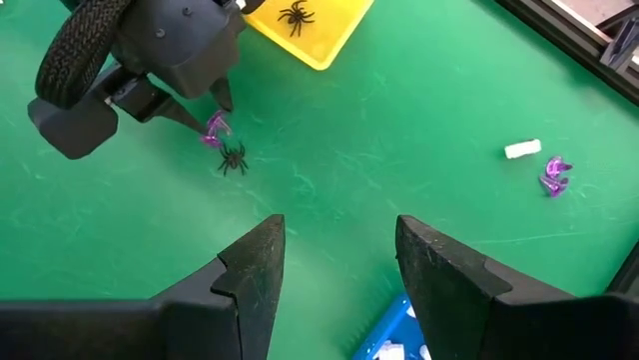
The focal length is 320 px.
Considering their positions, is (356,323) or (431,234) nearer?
(431,234)

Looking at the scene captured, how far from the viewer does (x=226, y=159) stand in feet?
1.00

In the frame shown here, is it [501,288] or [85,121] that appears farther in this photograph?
[85,121]

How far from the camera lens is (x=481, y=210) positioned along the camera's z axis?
311 millimetres

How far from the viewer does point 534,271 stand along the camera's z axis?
12.17 inches

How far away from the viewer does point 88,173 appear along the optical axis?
0.30 m

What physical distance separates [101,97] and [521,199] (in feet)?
1.19

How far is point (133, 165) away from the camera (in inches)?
11.94

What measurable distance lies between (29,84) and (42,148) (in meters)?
0.06

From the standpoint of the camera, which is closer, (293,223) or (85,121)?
(85,121)

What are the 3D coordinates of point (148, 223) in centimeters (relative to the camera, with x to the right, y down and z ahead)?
(-15.7, 4.2, 30.0)

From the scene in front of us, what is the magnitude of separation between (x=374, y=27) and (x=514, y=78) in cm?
14.8

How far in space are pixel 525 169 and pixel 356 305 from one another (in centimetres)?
21.0

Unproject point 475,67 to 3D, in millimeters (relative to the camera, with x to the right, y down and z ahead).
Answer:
(156, -109, 319)

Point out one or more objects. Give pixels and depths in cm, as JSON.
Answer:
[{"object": "yellow plastic basket", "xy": [304, 24], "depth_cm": 31.2}]

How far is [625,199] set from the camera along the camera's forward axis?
31.5 cm

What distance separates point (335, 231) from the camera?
30.5 centimetres

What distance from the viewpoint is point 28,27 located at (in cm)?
30.8
